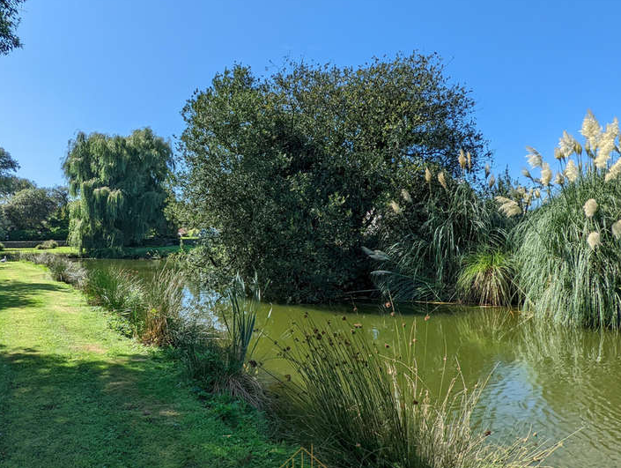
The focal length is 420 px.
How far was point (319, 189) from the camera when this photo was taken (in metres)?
10.2

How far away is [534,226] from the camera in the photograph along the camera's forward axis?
7.95 meters

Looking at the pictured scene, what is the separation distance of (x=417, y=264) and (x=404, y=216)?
1284mm

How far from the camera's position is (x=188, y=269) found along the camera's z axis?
1067 centimetres

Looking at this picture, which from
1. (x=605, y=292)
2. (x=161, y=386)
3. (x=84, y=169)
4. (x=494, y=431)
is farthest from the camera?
(x=84, y=169)

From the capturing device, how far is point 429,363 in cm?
488

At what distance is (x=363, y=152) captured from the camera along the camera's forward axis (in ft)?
35.5

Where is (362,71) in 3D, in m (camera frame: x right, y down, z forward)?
(1.41, -4.39, 11.76)

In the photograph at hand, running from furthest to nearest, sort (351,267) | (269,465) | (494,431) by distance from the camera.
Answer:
(351,267)
(494,431)
(269,465)

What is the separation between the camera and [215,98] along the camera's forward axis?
10.1 meters

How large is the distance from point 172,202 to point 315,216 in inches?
147

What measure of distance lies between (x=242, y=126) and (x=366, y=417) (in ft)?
28.5

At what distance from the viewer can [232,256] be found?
10.2m

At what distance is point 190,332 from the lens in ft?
16.9

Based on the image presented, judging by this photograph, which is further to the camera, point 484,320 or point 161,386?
point 484,320

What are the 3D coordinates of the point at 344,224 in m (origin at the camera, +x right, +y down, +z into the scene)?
(0.80, -0.21, 9.95)

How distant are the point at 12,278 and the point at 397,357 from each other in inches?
556

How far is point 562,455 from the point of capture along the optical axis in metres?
2.85

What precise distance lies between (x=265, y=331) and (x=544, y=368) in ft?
12.7

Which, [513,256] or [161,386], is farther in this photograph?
[513,256]

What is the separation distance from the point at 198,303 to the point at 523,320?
18.4 feet

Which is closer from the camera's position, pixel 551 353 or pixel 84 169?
pixel 551 353

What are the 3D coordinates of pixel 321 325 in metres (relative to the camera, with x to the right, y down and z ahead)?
(0.18, 1.61, 7.30)
